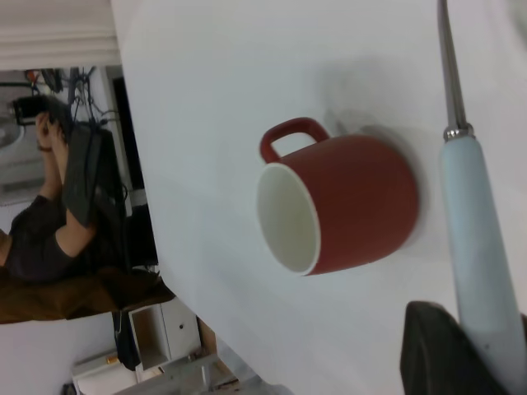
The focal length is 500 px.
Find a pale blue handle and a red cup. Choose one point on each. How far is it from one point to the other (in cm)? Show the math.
Pale blue handle: pixel (489, 314), depth ≈ 10.2 cm
Red cup: pixel (339, 199), depth ≈ 30.5 cm
Gap in the image plane ≈ 2.5 cm
Depth gap = 30.5 - 10.2 = 20.3 cm
Total distance = √(gap in the image plane² + depth gap²) = √(2.5² + 20.3²) = 20.5 cm
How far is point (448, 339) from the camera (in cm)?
10.2
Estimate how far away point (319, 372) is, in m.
0.524
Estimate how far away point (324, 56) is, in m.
0.394
